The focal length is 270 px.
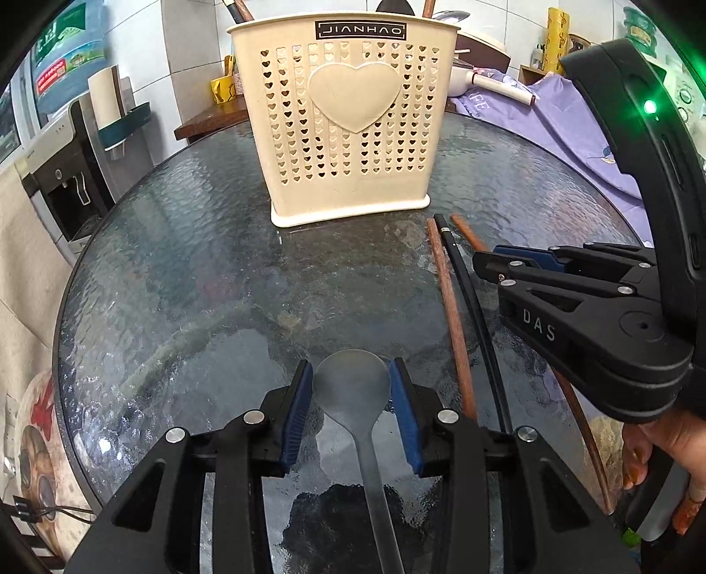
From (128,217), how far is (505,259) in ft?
1.299

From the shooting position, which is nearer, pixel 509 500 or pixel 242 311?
pixel 509 500

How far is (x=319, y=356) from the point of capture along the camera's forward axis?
0.138 m

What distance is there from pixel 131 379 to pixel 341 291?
0.151 meters

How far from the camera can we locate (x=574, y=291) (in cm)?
7.4

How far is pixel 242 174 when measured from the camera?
0.276 metres

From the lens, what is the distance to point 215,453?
6.1cm

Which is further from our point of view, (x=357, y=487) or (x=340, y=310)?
(x=340, y=310)

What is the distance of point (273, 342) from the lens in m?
0.143

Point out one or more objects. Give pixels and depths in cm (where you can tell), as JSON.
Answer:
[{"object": "glass desk", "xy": [185, 265]}, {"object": "basket", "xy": [344, 119], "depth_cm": 14.4}]

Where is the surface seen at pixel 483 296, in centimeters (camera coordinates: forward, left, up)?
(15.9, -8.4, 0.0)

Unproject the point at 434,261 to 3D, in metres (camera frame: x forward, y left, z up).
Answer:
(0.179, -0.056, 0.025)

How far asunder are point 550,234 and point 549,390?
160 mm

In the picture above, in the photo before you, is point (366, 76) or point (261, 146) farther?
point (261, 146)

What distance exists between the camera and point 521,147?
0.365 m

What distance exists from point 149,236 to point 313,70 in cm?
22.0

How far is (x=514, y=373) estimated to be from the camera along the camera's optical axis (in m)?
0.126

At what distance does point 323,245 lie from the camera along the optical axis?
19.0 cm
